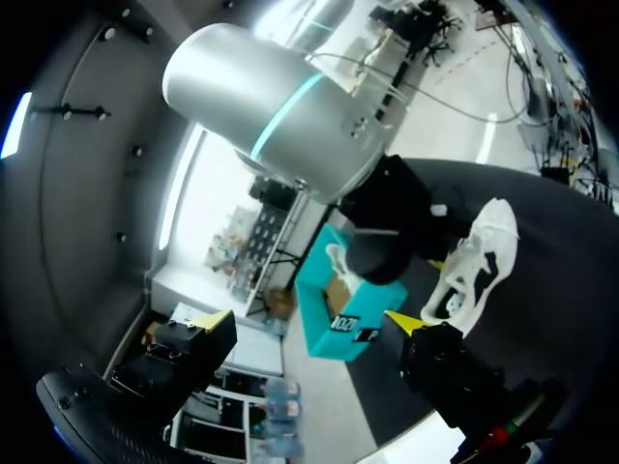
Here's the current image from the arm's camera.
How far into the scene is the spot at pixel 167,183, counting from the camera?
238.9 centimetres
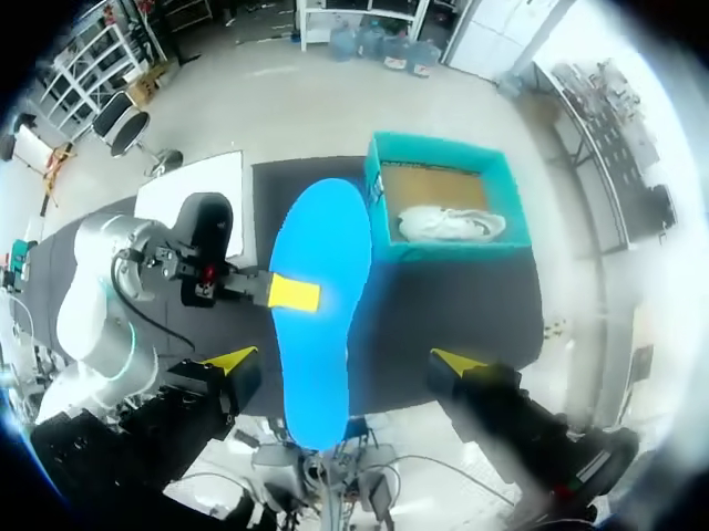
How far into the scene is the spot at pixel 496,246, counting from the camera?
46.4 centimetres
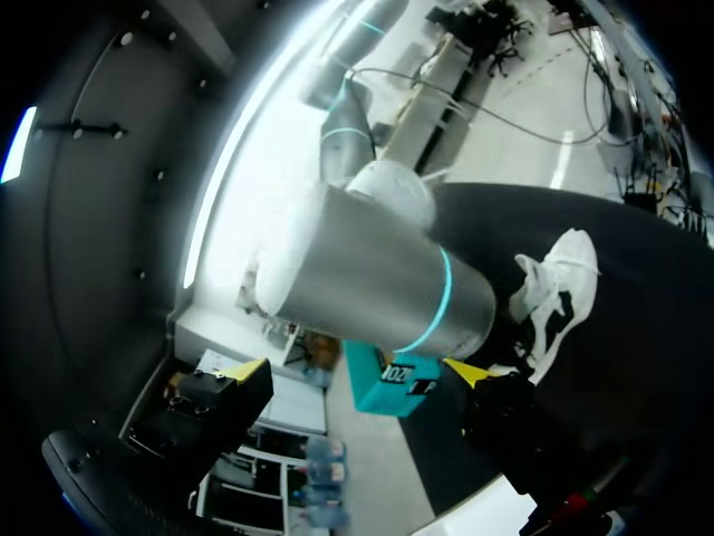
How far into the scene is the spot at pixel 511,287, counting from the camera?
42.3 centimetres
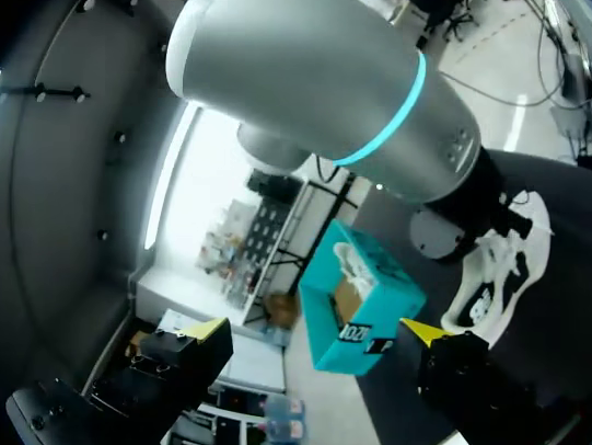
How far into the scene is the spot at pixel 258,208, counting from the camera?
288.8 centimetres
